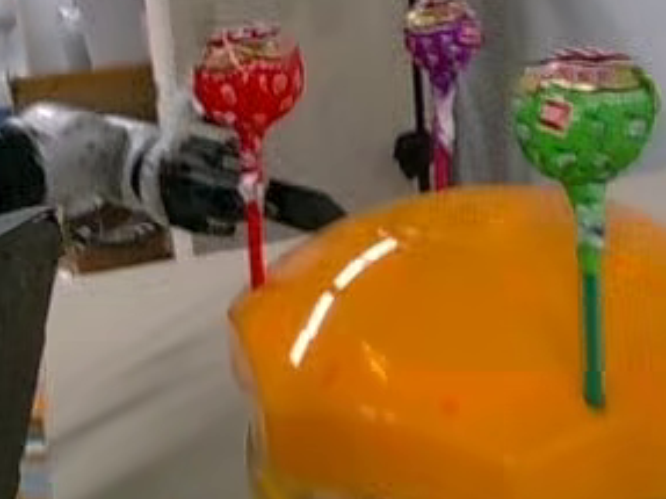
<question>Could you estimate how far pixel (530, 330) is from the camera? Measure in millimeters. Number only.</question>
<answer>195</answer>
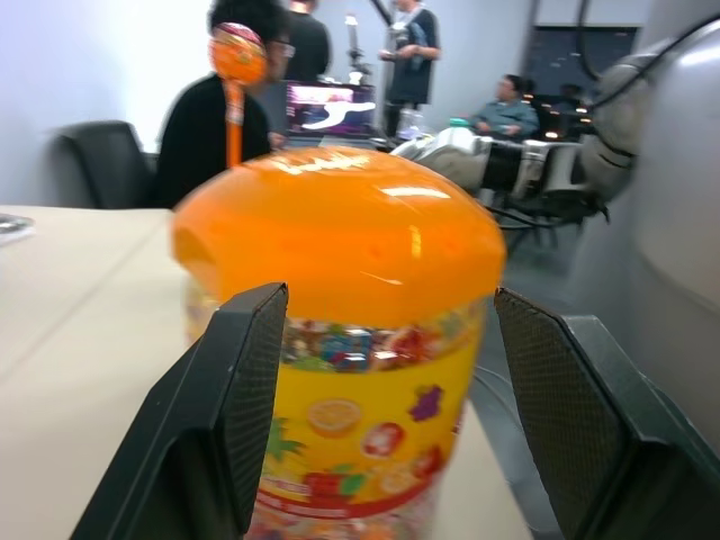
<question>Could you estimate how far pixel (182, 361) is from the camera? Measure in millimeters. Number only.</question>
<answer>68</answer>
